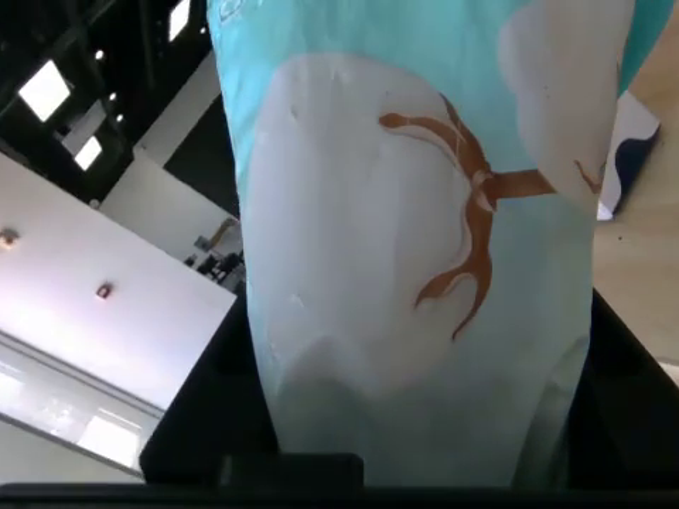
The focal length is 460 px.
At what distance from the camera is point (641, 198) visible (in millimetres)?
380

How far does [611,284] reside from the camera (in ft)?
1.173

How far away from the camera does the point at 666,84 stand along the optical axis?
434mm

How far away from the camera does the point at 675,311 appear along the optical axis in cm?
30.0

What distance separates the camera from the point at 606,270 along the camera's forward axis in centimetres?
37.0

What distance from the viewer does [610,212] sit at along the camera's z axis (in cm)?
38.7

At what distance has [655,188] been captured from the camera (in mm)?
373
